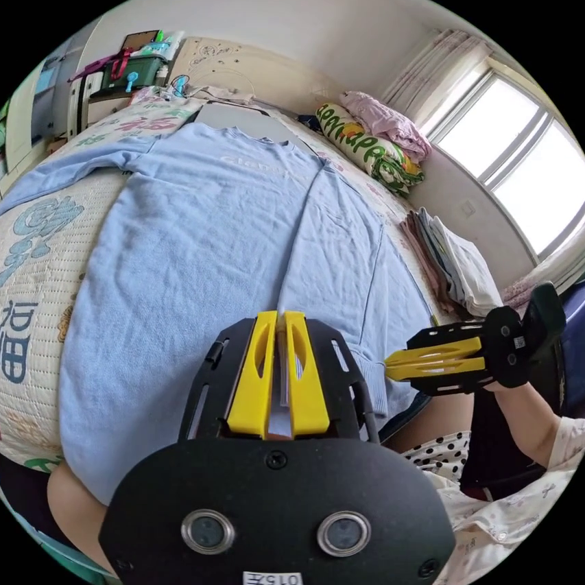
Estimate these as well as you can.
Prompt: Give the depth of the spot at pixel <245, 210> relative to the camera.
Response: 32.7 centimeters

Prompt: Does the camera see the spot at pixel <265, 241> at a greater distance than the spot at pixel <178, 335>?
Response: Yep

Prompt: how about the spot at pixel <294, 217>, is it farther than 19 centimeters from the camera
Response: Yep

